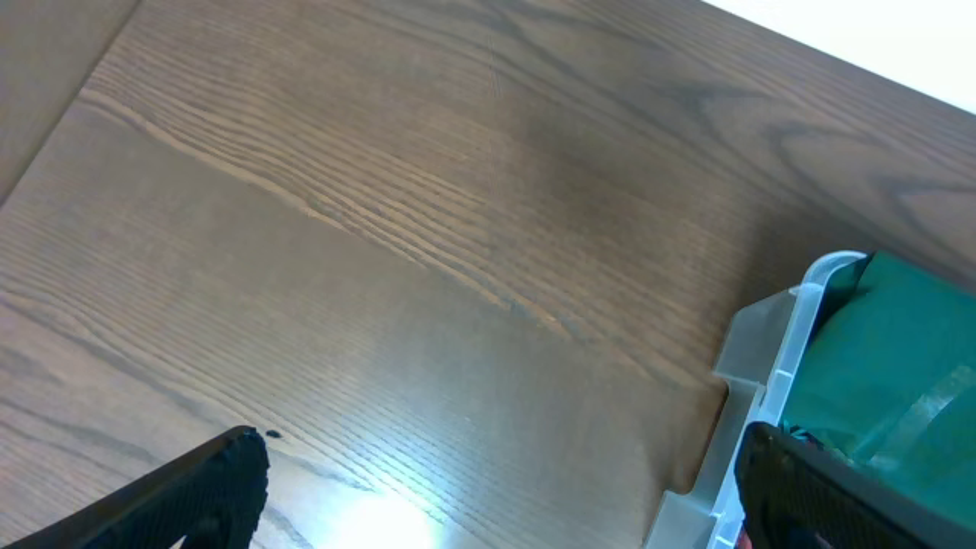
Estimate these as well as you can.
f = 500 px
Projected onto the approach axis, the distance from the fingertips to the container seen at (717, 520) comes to 5 inches.
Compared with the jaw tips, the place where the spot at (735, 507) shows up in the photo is lower.
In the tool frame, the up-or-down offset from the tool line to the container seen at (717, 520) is 7 inches down.
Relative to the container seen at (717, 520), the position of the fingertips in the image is higher.
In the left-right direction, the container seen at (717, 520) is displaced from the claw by 5 inches to the right.
